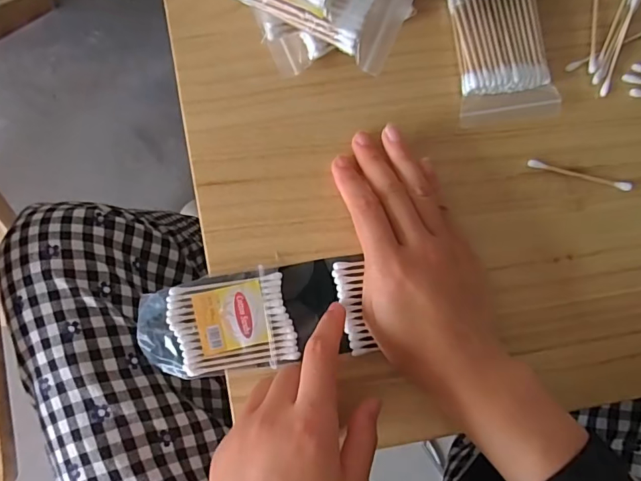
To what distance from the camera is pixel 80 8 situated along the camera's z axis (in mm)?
833

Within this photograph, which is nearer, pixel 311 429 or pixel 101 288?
pixel 311 429

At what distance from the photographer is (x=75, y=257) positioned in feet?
1.019

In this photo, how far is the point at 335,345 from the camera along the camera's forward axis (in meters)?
0.258

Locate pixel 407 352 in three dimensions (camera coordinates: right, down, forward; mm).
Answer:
(50, 65, 268)

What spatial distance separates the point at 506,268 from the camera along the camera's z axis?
309 millimetres

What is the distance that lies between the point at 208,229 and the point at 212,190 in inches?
1.00

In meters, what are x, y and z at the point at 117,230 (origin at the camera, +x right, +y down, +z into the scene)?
(-0.149, -0.006, 0.336)

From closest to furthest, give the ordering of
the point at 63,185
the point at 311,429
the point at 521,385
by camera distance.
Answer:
the point at 311,429, the point at 521,385, the point at 63,185

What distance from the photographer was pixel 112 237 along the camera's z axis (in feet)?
1.092

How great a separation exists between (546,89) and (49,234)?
1.145 ft

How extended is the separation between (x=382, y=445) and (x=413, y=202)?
6.22 inches

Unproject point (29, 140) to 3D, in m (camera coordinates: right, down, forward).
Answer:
(-0.517, -0.176, 0.818)

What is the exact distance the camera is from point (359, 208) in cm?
27.5

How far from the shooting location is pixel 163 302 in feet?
0.943

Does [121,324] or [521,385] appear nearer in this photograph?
[521,385]

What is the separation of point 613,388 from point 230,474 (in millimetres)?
257

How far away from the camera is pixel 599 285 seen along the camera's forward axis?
12.64 inches

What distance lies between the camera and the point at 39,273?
30.3 cm

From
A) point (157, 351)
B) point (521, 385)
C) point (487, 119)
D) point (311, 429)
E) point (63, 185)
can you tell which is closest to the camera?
point (311, 429)

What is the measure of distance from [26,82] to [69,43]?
0.101 metres

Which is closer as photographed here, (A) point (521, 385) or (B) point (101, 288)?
(A) point (521, 385)

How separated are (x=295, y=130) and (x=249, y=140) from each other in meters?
0.031
